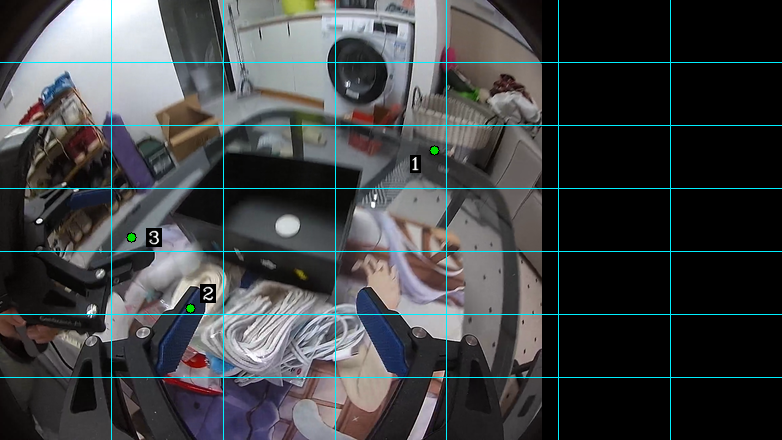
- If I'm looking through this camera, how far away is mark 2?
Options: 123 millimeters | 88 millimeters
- 88 millimeters
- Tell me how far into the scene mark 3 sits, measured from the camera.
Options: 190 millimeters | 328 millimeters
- 328 millimeters
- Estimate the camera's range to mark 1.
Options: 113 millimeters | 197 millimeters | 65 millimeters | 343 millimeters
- 343 millimeters
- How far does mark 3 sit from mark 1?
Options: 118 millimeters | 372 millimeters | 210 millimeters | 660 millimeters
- 660 millimeters
